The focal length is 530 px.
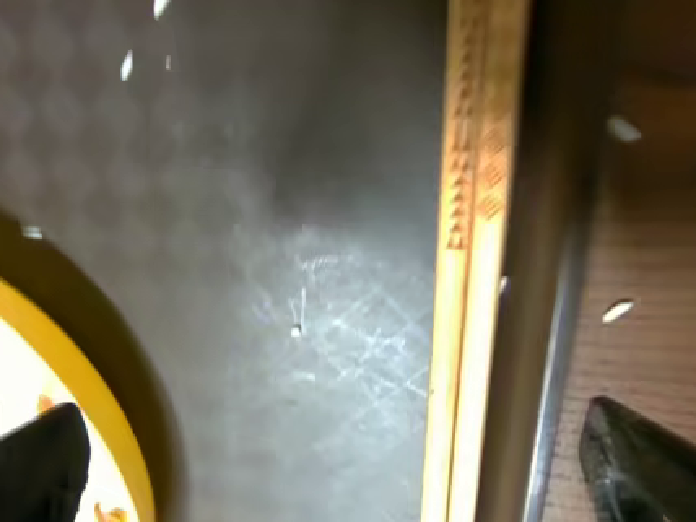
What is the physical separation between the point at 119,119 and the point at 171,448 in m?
0.11

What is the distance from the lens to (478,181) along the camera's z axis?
11.7cm

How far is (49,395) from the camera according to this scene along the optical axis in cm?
16.7

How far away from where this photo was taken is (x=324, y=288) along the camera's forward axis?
0.14 meters

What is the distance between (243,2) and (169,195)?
0.05m

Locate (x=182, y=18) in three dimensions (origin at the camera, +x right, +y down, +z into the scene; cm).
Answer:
(-3.9, -5.8, 12.3)

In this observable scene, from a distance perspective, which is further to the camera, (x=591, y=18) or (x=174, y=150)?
(x=174, y=150)

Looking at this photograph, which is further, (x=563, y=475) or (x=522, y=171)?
(x=563, y=475)

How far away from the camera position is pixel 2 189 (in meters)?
0.15

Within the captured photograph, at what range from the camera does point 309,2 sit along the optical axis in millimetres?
115

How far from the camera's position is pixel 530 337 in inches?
5.16

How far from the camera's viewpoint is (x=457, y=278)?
4.98 inches

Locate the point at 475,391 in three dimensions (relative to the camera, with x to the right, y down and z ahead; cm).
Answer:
(3.2, 3.3, 13.5)

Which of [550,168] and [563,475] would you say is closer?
[550,168]

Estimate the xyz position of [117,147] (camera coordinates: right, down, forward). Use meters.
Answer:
(-0.062, -0.031, 0.139)

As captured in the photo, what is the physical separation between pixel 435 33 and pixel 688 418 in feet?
0.36

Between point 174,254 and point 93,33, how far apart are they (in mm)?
61

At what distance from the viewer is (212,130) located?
0.430ft

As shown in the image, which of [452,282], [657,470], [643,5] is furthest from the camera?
[452,282]

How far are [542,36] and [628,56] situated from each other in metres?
0.02

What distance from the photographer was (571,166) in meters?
0.12

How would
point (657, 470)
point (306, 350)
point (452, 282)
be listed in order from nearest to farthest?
point (657, 470), point (452, 282), point (306, 350)

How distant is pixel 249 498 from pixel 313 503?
0.02 metres
